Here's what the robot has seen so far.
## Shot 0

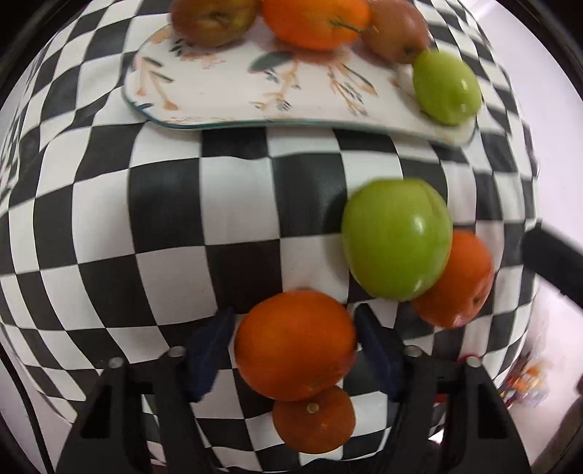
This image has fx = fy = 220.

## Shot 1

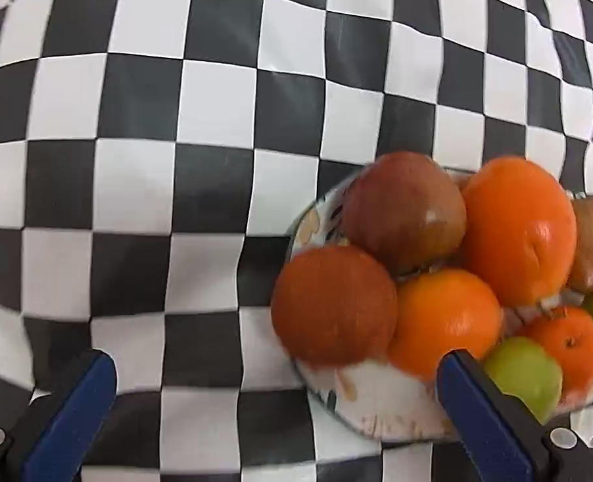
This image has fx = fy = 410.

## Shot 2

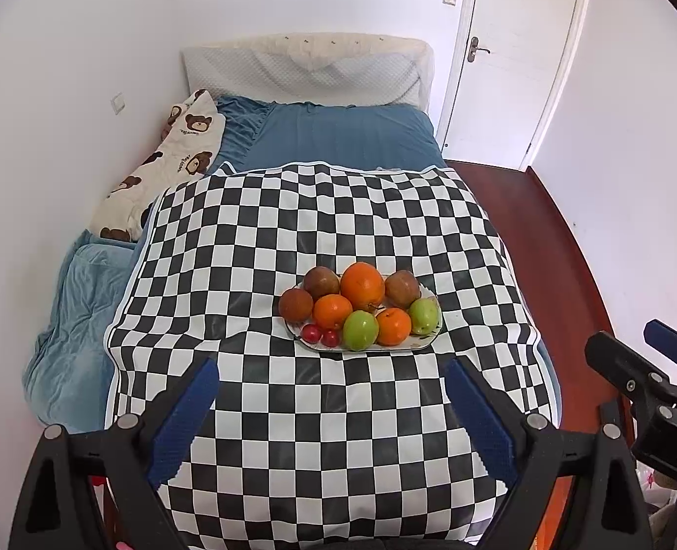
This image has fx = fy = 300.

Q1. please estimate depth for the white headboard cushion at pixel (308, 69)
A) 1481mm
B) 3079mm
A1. A)

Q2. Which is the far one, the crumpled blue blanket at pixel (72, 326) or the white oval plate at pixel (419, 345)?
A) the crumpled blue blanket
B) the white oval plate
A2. A)

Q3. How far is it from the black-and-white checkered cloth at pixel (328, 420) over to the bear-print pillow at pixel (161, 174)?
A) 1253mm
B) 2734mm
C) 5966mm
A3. A)

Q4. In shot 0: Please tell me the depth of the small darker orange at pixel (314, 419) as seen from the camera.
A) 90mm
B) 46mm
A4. A)

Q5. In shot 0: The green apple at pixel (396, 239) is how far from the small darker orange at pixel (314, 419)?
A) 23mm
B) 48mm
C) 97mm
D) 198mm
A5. C)

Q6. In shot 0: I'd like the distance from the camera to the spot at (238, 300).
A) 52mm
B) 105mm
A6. B)

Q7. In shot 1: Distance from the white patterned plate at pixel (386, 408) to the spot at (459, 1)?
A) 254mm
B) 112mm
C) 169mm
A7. A)

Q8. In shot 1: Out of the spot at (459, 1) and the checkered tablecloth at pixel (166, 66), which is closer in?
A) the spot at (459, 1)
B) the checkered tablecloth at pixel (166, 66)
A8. B)

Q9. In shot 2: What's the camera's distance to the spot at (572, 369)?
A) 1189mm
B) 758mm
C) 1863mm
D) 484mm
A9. A)

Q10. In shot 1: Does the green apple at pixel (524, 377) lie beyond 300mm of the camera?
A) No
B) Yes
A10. A)

